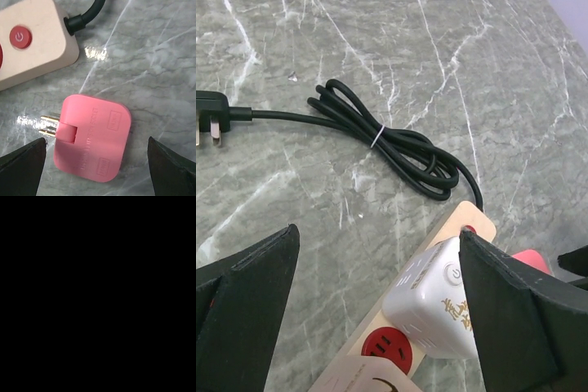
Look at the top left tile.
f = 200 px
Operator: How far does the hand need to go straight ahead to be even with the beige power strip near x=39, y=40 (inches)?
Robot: 1.8
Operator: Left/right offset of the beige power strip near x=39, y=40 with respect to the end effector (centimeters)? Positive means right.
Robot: -3.9
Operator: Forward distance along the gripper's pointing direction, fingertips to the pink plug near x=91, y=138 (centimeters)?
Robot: 0.5
